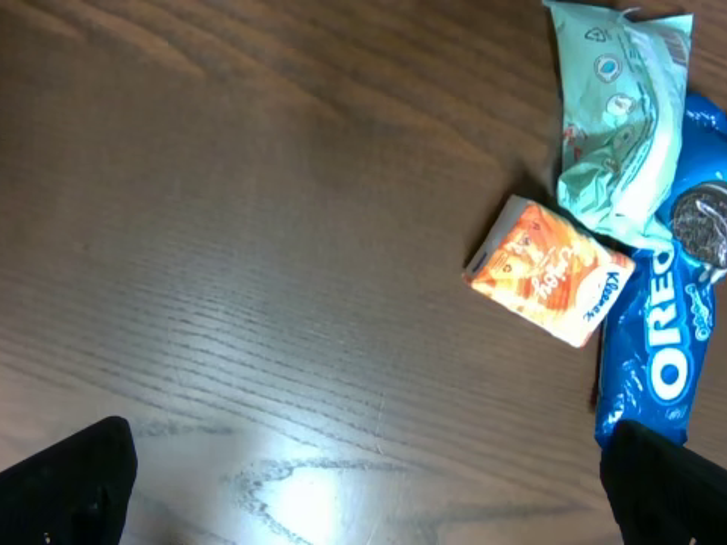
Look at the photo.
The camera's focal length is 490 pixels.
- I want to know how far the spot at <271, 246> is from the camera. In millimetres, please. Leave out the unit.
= 266
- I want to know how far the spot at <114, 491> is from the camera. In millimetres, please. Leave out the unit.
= 93
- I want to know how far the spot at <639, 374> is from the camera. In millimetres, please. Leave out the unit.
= 264
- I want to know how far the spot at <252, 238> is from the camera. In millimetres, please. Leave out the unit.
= 264
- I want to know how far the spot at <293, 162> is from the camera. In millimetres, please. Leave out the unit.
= 259
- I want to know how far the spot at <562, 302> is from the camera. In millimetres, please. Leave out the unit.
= 251
